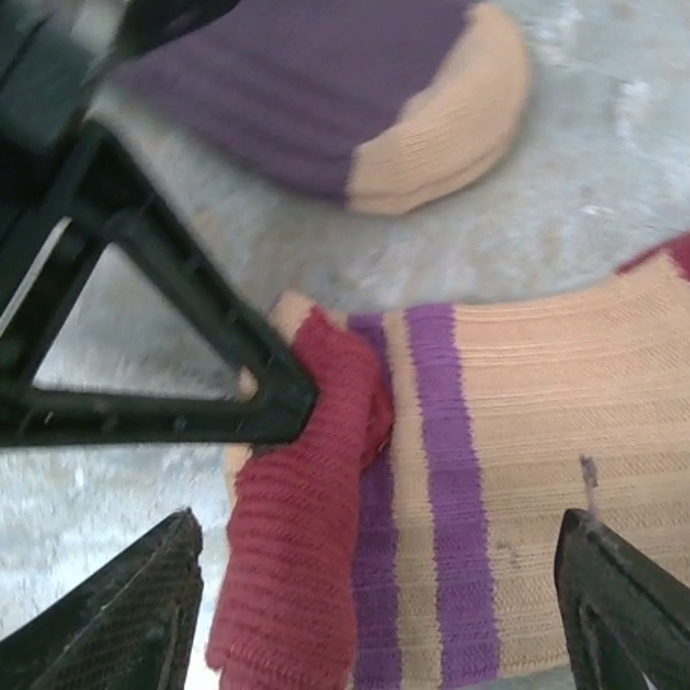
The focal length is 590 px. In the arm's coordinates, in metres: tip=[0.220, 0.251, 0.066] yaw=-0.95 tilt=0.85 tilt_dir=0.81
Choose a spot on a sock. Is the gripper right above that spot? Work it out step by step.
Sock: at (284, 628)
Going straight down, the gripper lands at: (419, 549)
Gap right in the image ≈ -0.024 m
Gap up in the image ≈ -0.015 m
Image right, in the arm's axes = (cos(yaw), sin(yaw)) = (cos(-0.95), sin(-0.95)) = (0.582, -0.813)
Image up, in the arm's axes = (-sin(yaw), cos(yaw)) = (0.813, 0.582)
Move = gap right × image right + gap up × image up = -0.024 × (0.582, -0.813) + (-0.015) × (0.813, 0.582) = (-0.026, 0.011) m
Target = tip + move = (0.220, 0.251) + (-0.026, 0.011) = (0.194, 0.262) m
Length of the move = √((-0.026)² + 0.011²) = 0.028 m
Lined up (within 0.02 m)? 0.028 ≥ 0.02, so no
